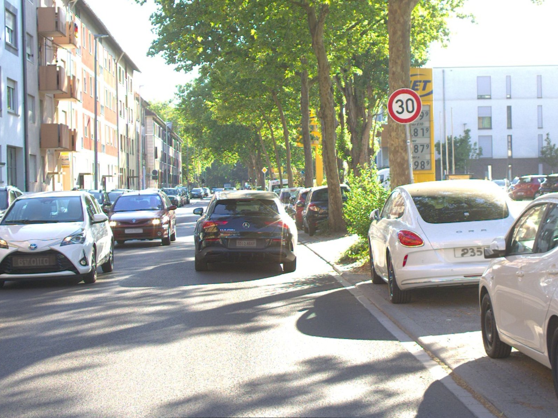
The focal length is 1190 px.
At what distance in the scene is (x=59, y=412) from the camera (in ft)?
27.8

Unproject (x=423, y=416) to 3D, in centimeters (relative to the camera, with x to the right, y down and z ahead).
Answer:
(101, 144, 838)

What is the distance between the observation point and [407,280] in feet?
47.9

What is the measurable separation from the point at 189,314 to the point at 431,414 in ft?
21.9

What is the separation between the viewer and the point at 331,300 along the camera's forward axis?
1654 cm

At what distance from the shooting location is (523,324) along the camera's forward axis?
938 centimetres

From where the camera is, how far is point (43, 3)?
180ft

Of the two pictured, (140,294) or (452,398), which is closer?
(452,398)

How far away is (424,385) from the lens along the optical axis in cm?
965

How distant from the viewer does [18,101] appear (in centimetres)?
4808

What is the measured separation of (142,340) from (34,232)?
7.32 metres

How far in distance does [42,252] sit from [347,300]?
525 centimetres

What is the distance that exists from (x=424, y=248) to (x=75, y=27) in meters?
45.1

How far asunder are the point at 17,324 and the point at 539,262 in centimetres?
754

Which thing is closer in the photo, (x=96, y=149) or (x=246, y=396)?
(x=246, y=396)

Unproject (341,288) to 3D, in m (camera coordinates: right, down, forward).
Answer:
(0.95, 1.22, 18.39)

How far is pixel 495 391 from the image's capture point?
9291mm

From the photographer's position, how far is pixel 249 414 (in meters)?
8.42

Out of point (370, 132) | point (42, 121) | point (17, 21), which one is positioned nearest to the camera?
point (17, 21)

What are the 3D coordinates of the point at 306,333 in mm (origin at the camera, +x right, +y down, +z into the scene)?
(294, 1350, 13007)

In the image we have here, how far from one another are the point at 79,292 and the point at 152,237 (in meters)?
12.5

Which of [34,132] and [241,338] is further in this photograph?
[34,132]

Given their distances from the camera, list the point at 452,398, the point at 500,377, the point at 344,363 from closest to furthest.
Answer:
the point at 452,398, the point at 500,377, the point at 344,363
